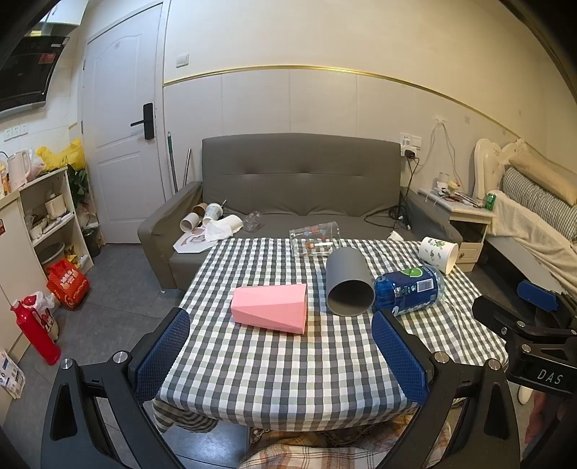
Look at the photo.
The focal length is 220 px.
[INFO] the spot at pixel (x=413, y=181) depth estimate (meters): 1.23
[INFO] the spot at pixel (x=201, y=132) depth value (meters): 1.15
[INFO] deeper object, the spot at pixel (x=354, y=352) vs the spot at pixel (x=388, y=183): spot at pixel (x=388, y=183)
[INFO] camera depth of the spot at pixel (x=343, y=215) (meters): 1.19
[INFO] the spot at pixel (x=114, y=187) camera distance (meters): 1.32
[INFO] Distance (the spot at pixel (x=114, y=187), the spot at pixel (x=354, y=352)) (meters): 1.83
